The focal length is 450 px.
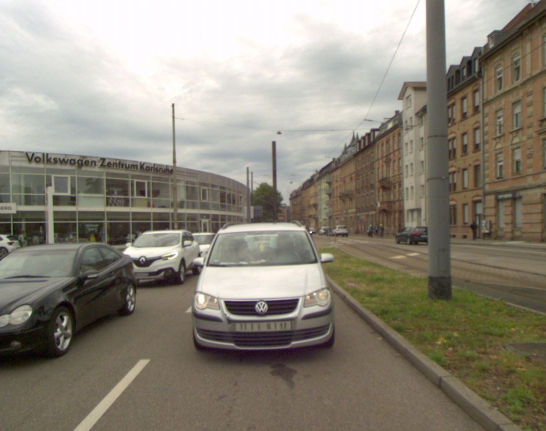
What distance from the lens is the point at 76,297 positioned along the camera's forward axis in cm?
610

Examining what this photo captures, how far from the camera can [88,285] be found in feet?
20.4

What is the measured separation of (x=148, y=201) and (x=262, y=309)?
1354 inches

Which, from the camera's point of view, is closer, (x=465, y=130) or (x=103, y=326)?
(x=103, y=326)

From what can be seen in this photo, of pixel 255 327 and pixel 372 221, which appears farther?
pixel 372 221

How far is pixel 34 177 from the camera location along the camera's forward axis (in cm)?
3390

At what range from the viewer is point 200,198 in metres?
43.6

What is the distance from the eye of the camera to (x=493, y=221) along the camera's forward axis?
124 ft

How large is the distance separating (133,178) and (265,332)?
35.6 meters

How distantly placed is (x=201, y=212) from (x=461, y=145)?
84.3 ft

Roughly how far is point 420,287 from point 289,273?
18.9 feet

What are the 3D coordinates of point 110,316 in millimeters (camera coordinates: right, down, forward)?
(-2723, 1692, 7243)

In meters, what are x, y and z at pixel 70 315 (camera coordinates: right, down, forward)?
(-2.71, 1.34, 5.75)

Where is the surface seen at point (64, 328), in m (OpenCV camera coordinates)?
(-2.68, 1.46, 5.53)

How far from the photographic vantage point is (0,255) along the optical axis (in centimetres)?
2715

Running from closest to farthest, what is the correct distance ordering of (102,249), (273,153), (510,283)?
(510,283)
(102,249)
(273,153)

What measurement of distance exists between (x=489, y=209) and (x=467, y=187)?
4.57 metres

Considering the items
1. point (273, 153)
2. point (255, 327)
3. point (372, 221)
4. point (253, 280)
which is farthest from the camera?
point (372, 221)

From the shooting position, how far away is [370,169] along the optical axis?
247 feet

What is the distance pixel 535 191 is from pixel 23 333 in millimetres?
34649

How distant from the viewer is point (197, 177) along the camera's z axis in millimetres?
43285

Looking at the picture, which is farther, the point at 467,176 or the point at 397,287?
the point at 467,176

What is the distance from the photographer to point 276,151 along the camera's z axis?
192ft
